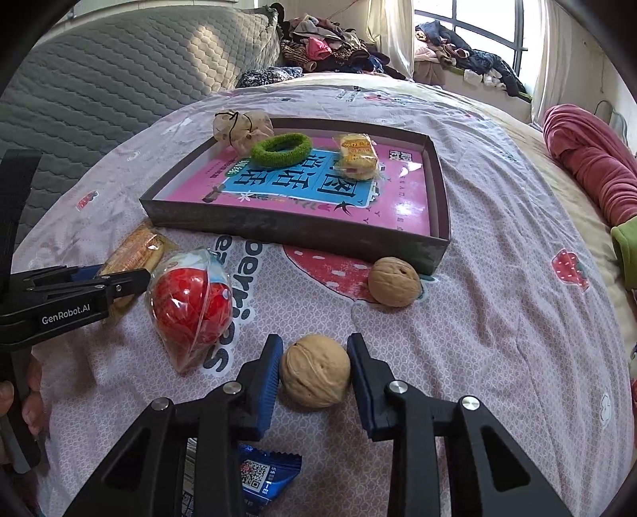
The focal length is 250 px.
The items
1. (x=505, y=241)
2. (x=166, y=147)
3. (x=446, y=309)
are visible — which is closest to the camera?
(x=446, y=309)

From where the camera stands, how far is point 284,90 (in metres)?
0.58

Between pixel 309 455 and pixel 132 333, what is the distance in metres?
0.14

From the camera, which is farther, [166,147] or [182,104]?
[182,104]

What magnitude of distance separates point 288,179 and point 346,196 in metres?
0.07

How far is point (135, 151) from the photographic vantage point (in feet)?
1.24

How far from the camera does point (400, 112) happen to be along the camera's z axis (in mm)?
396

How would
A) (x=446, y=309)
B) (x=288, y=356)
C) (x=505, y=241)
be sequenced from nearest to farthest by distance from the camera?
(x=288, y=356) → (x=446, y=309) → (x=505, y=241)

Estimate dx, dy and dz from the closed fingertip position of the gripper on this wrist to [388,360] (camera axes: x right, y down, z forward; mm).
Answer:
(39, 9, -3)

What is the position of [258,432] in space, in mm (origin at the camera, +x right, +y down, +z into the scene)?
(-17, 47, 62)

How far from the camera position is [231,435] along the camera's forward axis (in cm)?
5.6

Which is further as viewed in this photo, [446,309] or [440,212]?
[440,212]

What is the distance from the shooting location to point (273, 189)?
238mm

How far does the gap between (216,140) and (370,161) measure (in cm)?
21.2

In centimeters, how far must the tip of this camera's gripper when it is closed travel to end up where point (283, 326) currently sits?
2.6

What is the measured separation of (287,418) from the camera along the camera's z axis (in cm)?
10.7

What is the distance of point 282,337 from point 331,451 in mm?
70

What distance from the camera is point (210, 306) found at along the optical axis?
0.370 ft

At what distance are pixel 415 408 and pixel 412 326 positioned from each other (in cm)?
8.3

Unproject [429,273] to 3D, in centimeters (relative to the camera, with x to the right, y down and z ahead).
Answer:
(8.5, -0.4, 17.0)

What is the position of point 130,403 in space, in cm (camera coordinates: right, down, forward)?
(-11.5, 7.8, 10.4)

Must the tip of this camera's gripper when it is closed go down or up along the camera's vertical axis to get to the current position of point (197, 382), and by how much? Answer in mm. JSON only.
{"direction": "down", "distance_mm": 23}

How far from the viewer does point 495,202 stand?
0.701 ft

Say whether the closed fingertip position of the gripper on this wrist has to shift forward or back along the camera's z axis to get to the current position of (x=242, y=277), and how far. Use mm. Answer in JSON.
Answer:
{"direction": "forward", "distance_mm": 44}

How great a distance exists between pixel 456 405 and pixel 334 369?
0.05m

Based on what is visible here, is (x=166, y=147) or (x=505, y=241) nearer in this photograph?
(x=505, y=241)

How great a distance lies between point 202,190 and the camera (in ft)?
0.82
